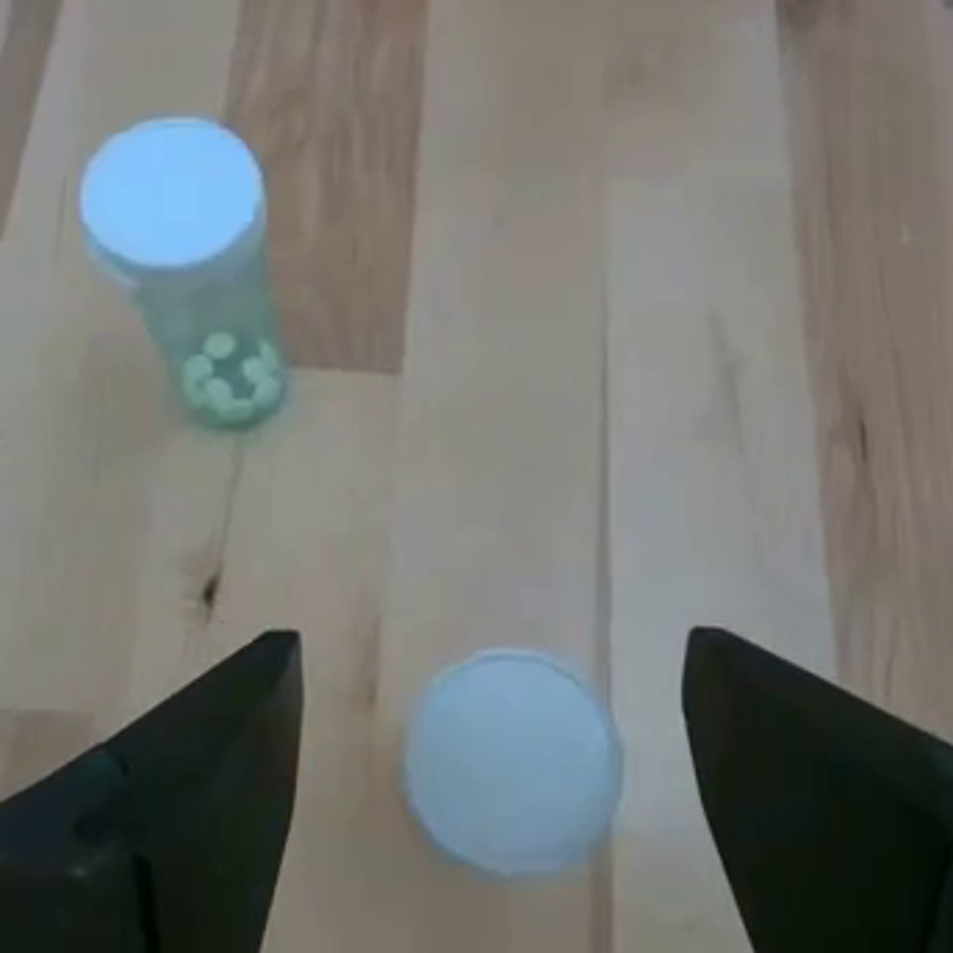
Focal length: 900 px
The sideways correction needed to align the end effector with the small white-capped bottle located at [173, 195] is 4.1 cm to the left.
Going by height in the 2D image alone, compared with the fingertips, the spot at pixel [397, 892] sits lower.
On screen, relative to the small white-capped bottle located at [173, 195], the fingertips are lower.
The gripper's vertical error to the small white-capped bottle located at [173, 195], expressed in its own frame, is 5.2 cm up.
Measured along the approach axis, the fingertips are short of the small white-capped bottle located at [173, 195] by 3.9 cm.
